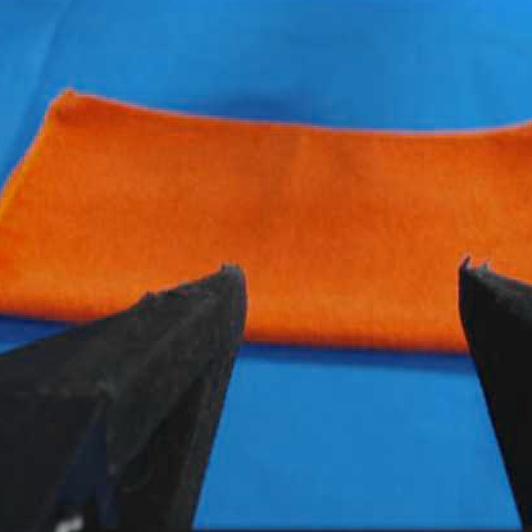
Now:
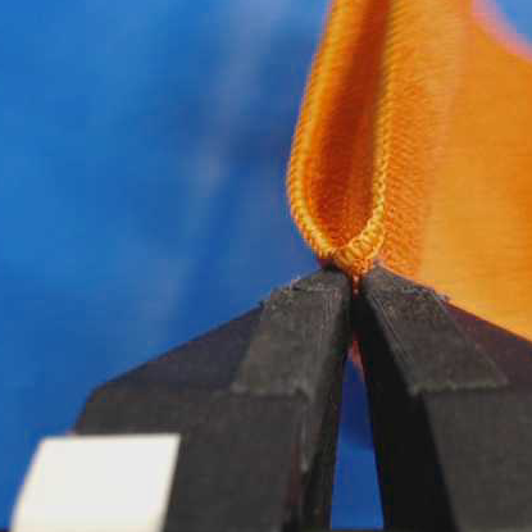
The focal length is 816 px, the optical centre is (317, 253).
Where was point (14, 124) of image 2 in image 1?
out of view
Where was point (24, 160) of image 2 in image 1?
out of view
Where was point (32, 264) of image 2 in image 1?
out of view
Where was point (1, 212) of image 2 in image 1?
out of view
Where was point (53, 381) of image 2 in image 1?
out of view
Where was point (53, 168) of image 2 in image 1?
out of view
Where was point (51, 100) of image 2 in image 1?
out of view
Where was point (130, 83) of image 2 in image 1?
out of view
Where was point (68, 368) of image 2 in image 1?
out of view
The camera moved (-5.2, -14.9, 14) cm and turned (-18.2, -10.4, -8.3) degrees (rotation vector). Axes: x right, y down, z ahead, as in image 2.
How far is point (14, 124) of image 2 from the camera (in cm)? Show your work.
Match in image 1: out of view, so can't triangulate
Depth ≈ 29.8 cm
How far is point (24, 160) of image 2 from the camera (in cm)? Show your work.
Match in image 1: out of view, so can't triangulate
Depth ≈ 29.2 cm
